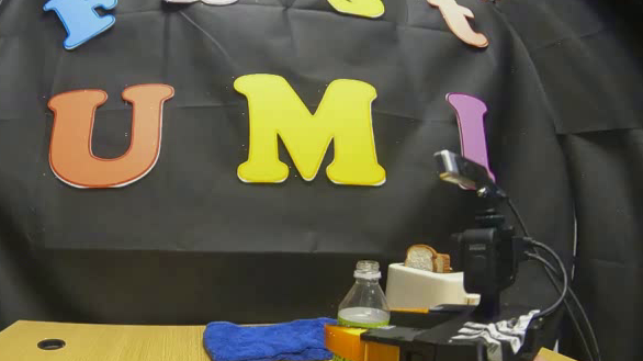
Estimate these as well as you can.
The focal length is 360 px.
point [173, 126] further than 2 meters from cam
no
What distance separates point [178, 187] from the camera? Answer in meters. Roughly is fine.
around 0.72 meters
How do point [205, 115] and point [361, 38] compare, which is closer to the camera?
point [205, 115]
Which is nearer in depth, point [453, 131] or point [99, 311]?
point [99, 311]
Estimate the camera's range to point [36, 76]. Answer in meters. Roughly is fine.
around 0.70 meters
